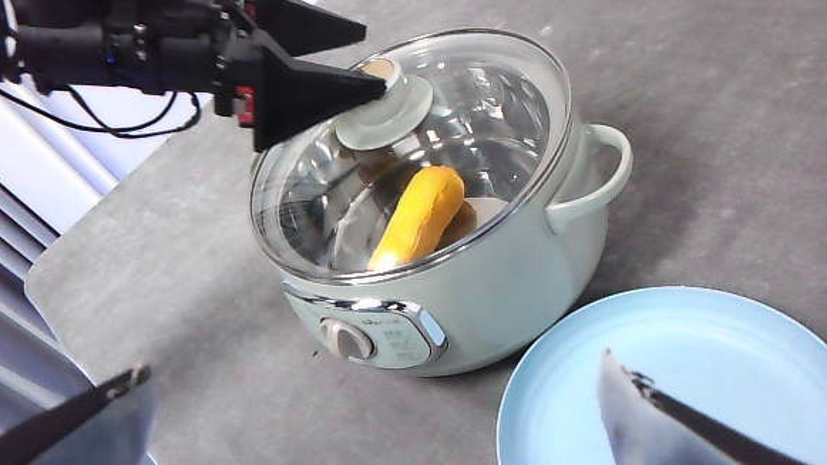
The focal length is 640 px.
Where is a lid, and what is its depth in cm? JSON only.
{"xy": [474, 103], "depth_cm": 47.3}
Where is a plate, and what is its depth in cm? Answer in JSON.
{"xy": [720, 351], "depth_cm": 39.5}
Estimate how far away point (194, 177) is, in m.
0.800
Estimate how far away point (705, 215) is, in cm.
46.5
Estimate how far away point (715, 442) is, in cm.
9.2
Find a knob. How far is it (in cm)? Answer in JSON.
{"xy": [345, 339], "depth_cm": 40.0}
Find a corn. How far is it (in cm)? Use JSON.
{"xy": [430, 202], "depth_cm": 46.2}
